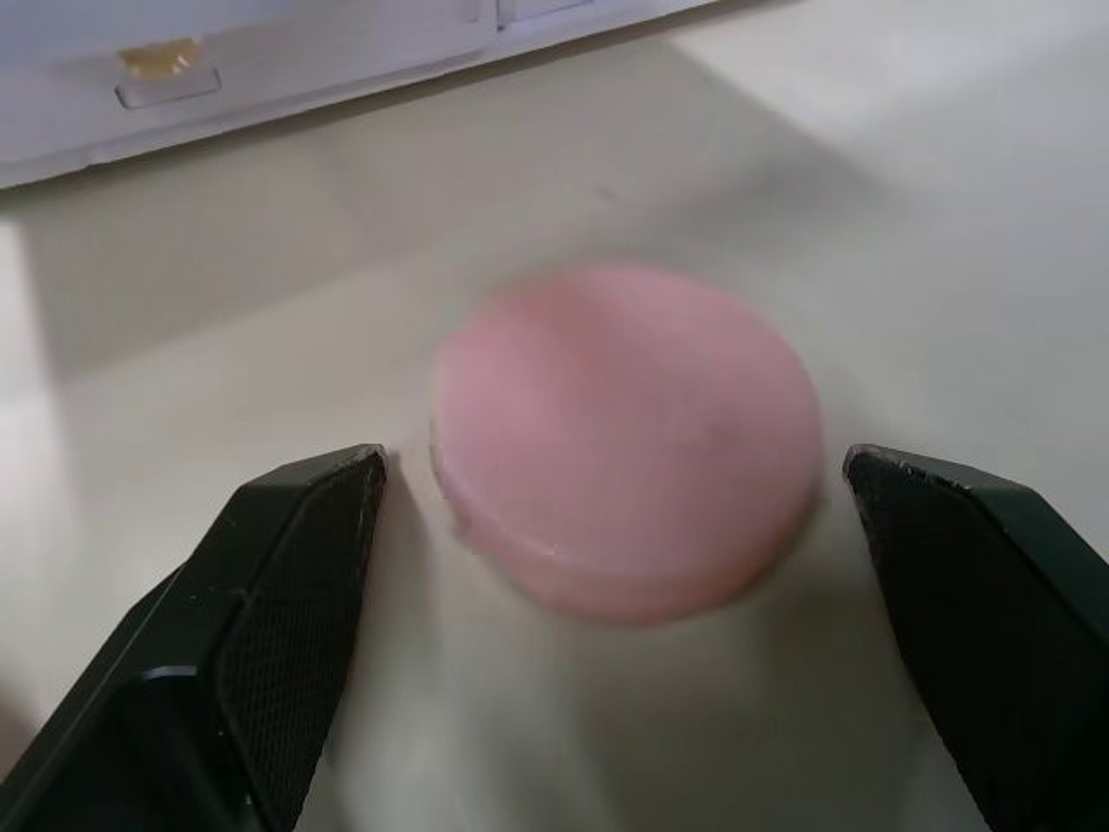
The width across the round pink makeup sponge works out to 5.2 cm.
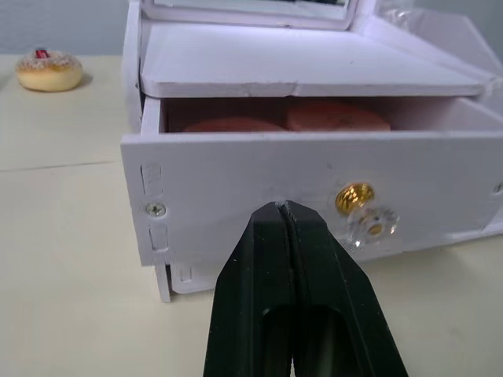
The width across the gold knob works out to 1.4 cm.
